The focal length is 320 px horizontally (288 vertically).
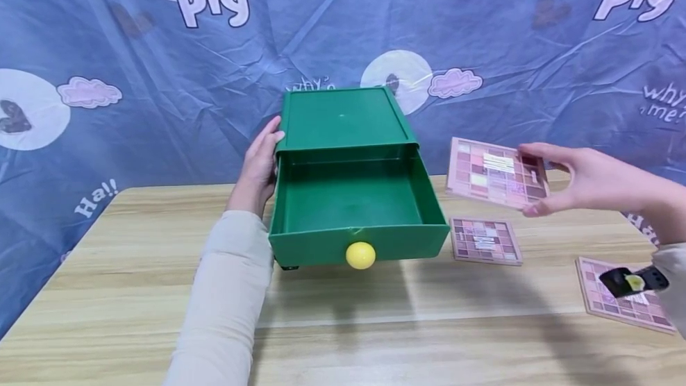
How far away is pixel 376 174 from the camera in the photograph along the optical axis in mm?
471

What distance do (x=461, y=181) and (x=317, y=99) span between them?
29.8 centimetres

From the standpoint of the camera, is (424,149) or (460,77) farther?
(424,149)

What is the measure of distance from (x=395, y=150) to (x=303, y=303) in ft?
0.940

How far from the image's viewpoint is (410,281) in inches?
19.65

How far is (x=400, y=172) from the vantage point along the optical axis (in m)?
0.471

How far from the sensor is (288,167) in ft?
1.584

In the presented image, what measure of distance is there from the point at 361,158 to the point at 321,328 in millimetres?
277

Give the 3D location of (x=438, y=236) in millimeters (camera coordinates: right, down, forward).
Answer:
(102, 51, 341)

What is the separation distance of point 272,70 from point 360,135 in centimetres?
21.7

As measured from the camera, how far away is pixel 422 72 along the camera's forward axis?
561mm

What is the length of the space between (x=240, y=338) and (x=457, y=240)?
39.3 centimetres

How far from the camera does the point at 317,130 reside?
1.492 ft

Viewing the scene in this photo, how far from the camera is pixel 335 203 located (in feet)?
1.430

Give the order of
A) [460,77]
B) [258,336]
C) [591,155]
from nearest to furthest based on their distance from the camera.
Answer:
[591,155] < [258,336] < [460,77]

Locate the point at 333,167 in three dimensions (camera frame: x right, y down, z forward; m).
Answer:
(-0.014, -0.043, 0.482)

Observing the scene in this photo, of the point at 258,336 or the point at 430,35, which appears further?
the point at 430,35

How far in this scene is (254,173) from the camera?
41.4 cm

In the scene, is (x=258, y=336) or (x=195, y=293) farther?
(x=258, y=336)

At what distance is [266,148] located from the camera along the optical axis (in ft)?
1.377

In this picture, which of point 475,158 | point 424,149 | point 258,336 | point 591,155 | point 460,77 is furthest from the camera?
point 424,149

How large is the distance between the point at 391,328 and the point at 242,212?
26.6 centimetres

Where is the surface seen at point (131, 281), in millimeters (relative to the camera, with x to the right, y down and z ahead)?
(-339, 158, 513)
